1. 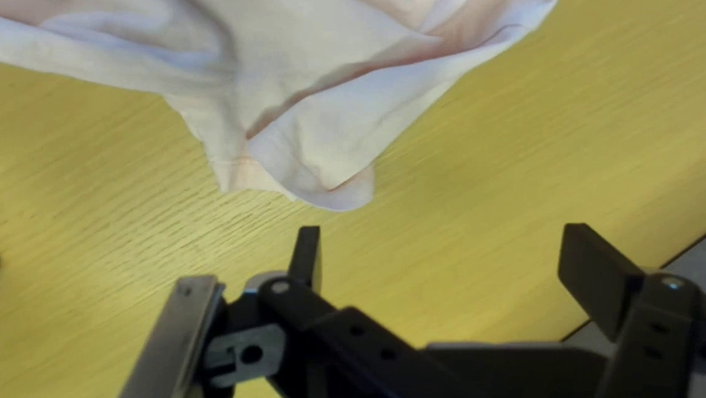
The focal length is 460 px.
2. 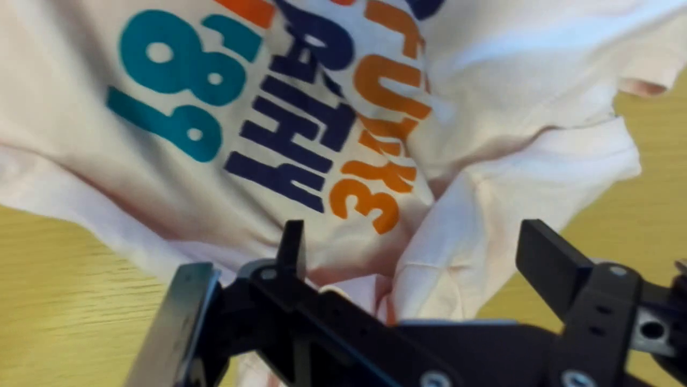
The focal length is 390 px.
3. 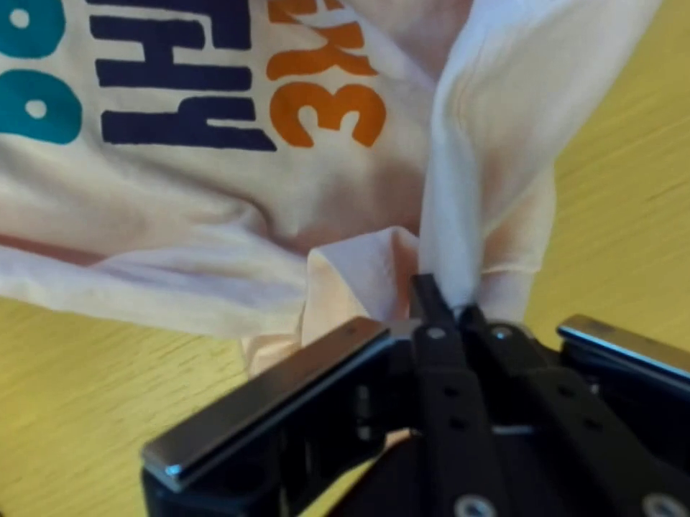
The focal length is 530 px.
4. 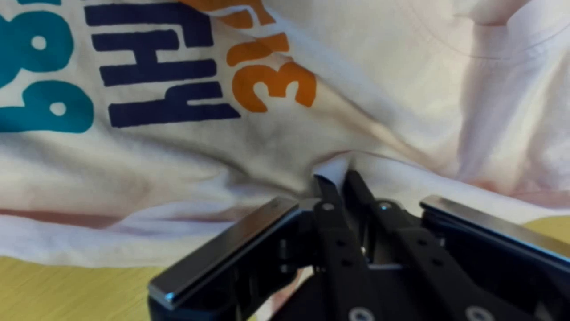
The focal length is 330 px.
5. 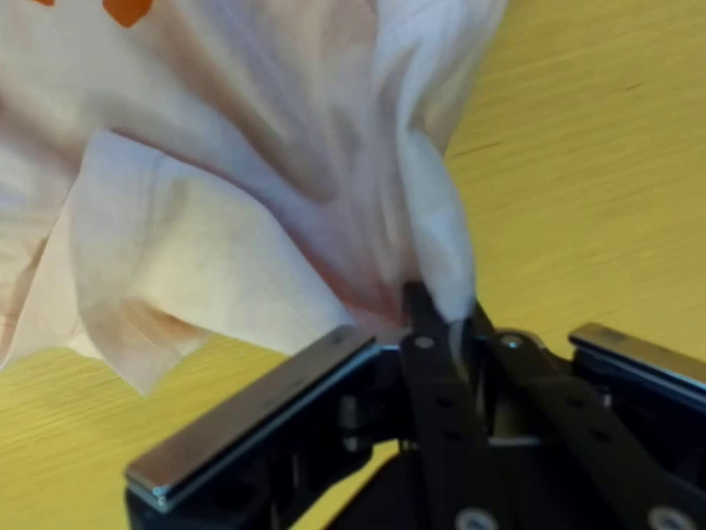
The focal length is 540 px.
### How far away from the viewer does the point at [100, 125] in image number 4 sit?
14.9 centimetres.

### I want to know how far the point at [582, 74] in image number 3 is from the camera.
17.0 centimetres.

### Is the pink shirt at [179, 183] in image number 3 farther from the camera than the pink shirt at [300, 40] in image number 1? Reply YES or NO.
NO.

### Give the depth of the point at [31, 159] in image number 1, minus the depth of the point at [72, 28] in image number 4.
10.4 centimetres.

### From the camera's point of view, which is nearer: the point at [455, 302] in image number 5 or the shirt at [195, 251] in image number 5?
The point at [455, 302] in image number 5.

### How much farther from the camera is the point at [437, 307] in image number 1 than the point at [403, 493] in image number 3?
28.7 centimetres.

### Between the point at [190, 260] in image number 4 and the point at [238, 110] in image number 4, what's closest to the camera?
The point at [190, 260] in image number 4.

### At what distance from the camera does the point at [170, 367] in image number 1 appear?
8.8 centimetres.

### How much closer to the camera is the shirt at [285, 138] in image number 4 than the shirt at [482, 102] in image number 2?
3.8 centimetres.

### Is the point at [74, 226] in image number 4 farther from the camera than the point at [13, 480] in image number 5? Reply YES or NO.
NO.

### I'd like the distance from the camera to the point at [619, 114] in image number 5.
22.0 centimetres.

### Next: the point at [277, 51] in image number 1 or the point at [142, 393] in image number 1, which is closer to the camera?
The point at [142, 393] in image number 1.

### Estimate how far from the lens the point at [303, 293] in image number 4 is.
8.7 centimetres.

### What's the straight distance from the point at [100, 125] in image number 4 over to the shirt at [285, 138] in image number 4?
8.6 centimetres.

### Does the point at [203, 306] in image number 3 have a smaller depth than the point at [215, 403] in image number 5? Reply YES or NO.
NO.

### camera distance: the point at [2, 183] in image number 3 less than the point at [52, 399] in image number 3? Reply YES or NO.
YES.

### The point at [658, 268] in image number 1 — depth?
40.4 centimetres.

